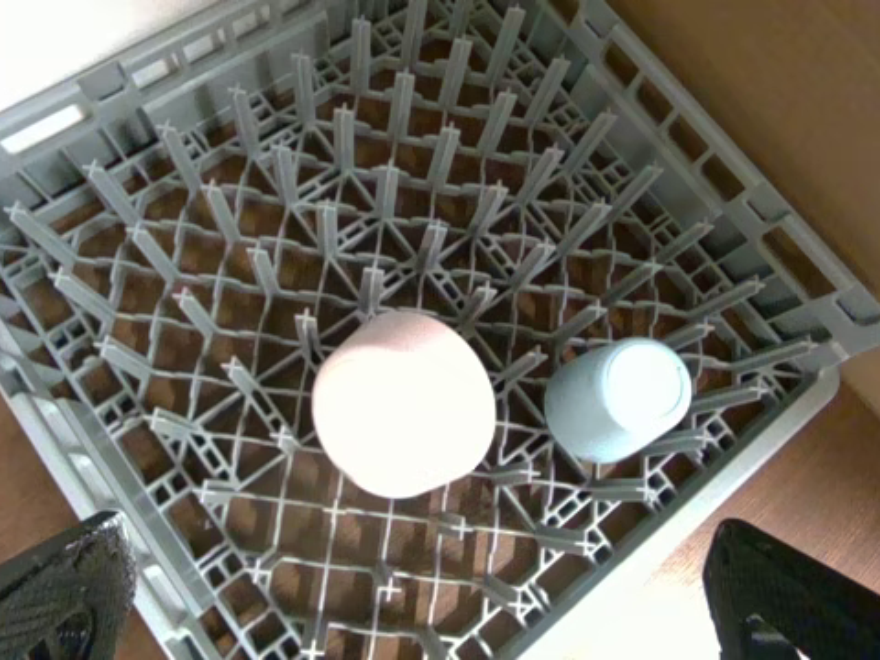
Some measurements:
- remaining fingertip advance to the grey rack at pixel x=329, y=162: 0.433 m
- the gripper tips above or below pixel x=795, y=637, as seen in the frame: Above
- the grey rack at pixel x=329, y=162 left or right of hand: Left
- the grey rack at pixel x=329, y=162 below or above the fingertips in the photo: Above
